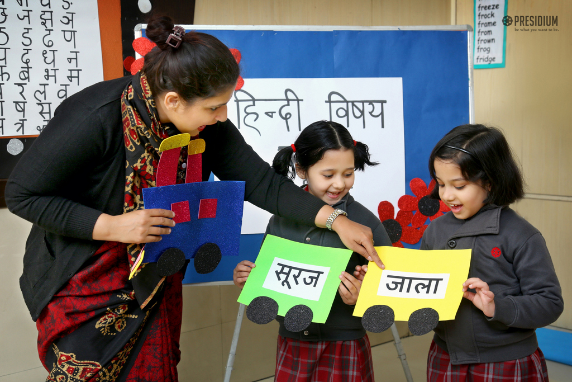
Operator: Would you say the teacher's black cardigan is behind the white paper sign at (326,102), depth-wise, from the camera's view?
Robot: no
Operator: From this vantage point, how far off is the red flower cutout at (422,203), in metres? Leave out the unit.
Robot: 1.75
Operator: between the blue display board and the patterned scarf which is further from camera
Robot: blue display board
